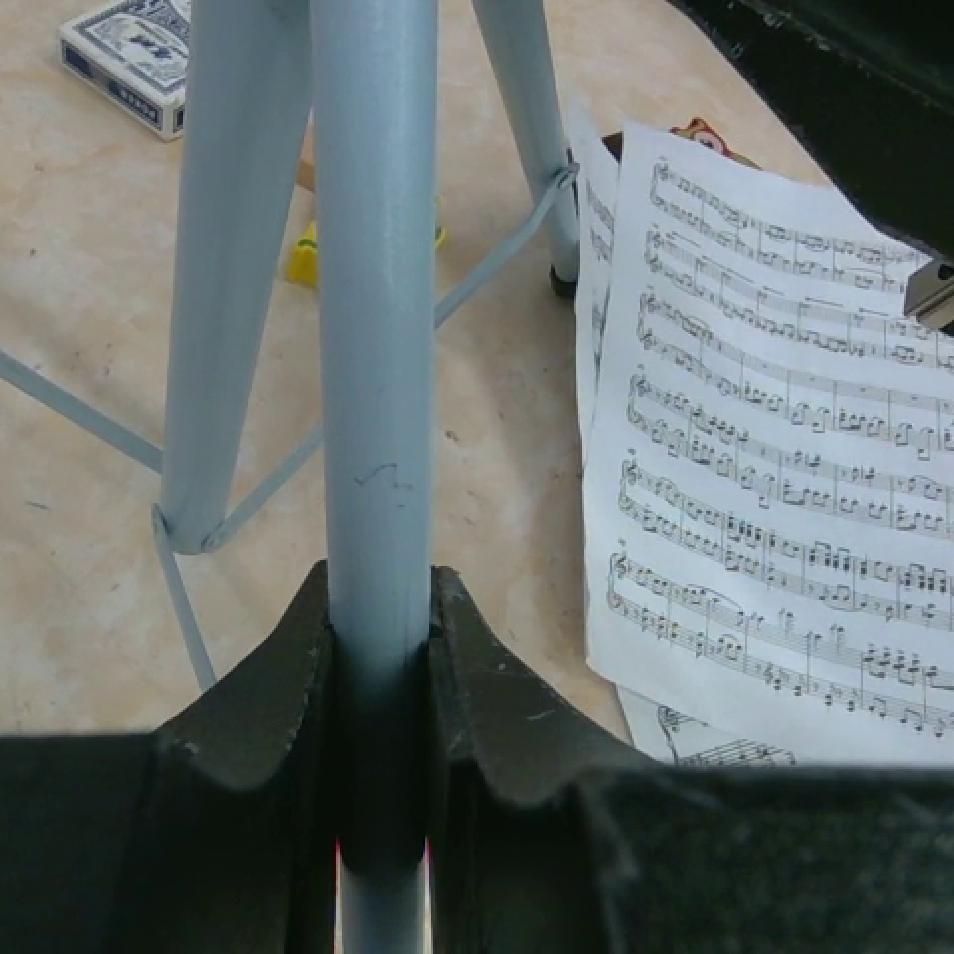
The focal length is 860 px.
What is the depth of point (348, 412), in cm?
9.7
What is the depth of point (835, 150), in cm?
11.3
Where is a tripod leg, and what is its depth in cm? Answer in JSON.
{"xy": [247, 70], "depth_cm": 12.0}
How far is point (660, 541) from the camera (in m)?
0.340
